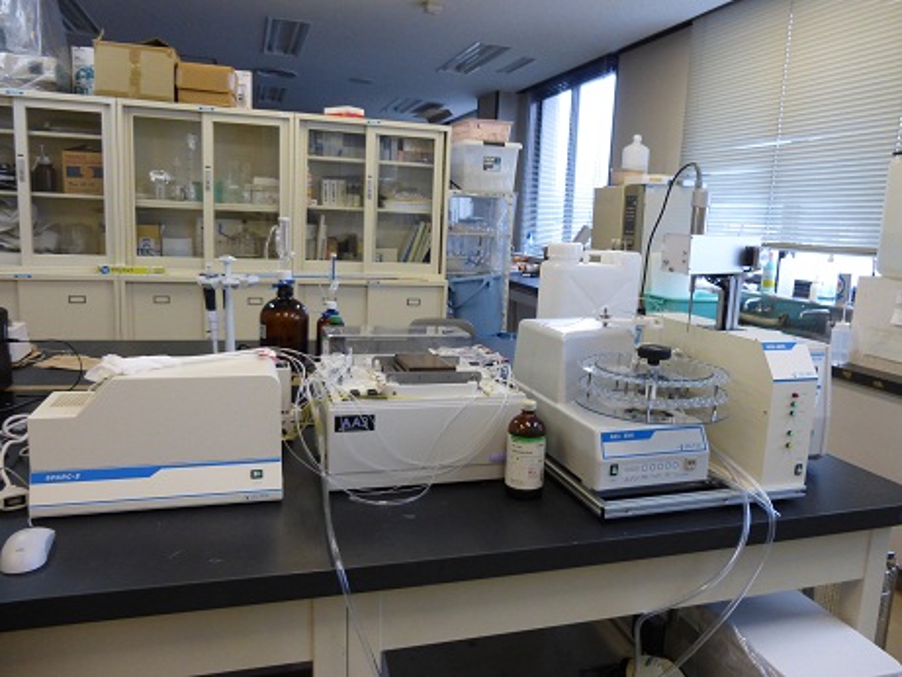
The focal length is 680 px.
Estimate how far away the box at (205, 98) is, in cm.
361.7
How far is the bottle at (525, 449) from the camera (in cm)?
124.5
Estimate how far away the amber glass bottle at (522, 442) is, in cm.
124.5
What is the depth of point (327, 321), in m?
2.234
